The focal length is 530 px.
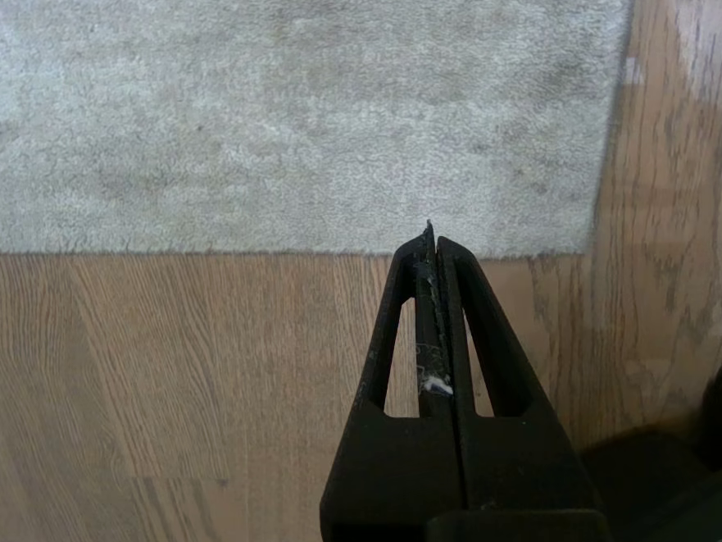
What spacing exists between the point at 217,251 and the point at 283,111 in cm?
14.1

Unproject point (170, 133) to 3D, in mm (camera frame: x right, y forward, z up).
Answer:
(-158, 454, 114)

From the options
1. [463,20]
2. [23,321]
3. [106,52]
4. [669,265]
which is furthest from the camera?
[23,321]

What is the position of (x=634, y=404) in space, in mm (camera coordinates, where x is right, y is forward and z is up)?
(287, 540, -140)

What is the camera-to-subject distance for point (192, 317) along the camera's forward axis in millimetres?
532

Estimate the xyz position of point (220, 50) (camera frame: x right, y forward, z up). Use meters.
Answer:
(-0.109, 0.425, 0.172)

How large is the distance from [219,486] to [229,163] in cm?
38.2

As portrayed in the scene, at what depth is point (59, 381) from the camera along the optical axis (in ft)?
1.911

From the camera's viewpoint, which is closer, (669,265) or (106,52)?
(106,52)

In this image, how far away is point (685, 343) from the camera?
508 millimetres

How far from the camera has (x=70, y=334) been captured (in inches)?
21.88

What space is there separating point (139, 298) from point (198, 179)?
0.143 m

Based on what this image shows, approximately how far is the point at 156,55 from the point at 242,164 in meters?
0.105

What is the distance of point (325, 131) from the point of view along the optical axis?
442 millimetres

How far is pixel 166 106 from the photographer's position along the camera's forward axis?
17.52 inches

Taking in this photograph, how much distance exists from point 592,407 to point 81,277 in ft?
1.744

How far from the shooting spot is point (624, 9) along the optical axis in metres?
0.390

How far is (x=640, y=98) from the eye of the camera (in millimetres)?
424

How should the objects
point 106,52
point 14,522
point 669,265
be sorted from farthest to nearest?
point 14,522, point 669,265, point 106,52

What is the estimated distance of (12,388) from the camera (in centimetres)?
59.2

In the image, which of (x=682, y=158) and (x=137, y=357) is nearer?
(x=682, y=158)

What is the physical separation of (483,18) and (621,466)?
0.436m

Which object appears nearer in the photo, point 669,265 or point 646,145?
point 646,145
